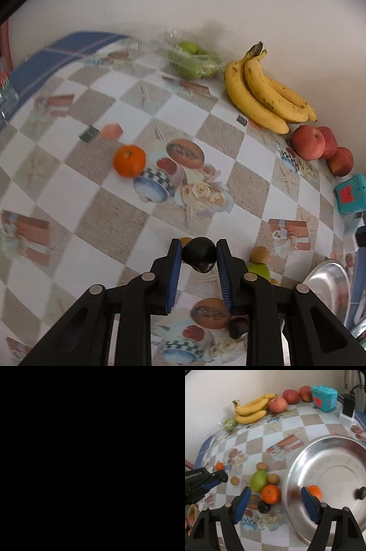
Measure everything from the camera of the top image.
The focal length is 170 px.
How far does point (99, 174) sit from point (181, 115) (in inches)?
5.69

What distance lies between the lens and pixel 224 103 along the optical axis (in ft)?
0.958

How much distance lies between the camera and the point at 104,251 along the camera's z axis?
158 mm

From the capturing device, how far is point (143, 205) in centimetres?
18.8

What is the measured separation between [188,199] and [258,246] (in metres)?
0.102

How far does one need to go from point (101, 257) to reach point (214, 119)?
0.250 m

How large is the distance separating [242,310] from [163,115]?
24.6cm

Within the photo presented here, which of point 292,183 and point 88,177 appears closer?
point 88,177

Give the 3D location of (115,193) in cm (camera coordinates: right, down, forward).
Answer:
(-7.6, 1.1, 18.5)

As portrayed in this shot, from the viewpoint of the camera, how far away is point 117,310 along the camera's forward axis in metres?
0.061

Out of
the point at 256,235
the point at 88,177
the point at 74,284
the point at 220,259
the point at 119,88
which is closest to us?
the point at 220,259

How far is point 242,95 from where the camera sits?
271mm

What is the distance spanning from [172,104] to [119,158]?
13.6cm

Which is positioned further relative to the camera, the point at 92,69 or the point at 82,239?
the point at 92,69

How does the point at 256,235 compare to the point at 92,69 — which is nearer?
the point at 256,235

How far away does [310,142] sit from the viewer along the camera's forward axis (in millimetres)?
258

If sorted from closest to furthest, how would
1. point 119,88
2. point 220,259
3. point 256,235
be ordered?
point 220,259, point 256,235, point 119,88

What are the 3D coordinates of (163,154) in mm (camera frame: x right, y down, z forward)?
(-25, -36, 219)

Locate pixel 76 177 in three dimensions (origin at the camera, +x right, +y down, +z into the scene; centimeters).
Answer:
(-12.7, -1.0, 18.1)

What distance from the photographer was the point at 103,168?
19.3 centimetres

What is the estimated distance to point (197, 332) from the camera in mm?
141

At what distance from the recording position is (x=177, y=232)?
0.185 meters

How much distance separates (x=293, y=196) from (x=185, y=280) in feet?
0.714
